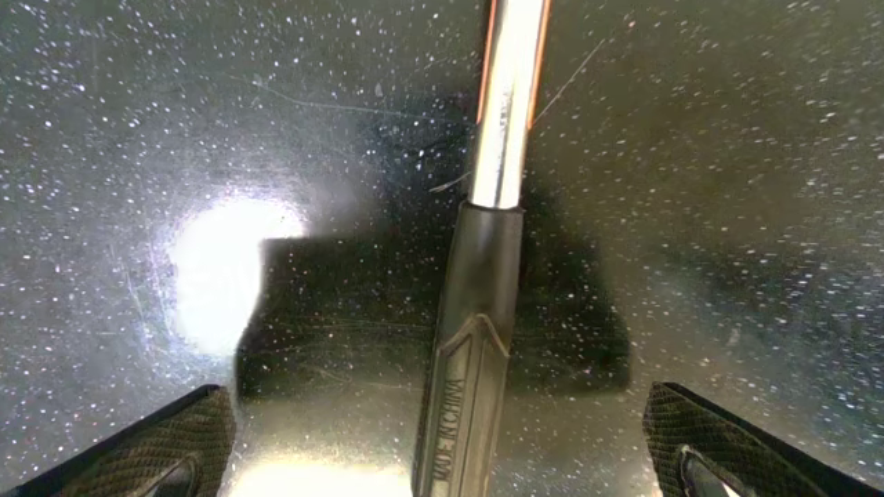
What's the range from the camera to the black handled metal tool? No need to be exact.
It's about 9 centimeters away.

